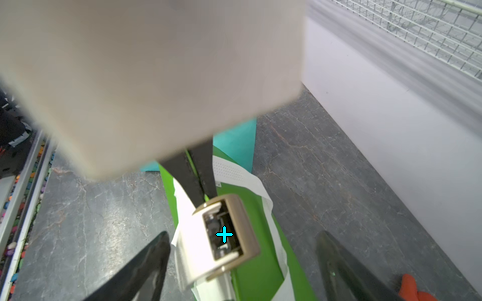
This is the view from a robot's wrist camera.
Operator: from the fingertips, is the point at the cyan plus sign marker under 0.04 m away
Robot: Yep.
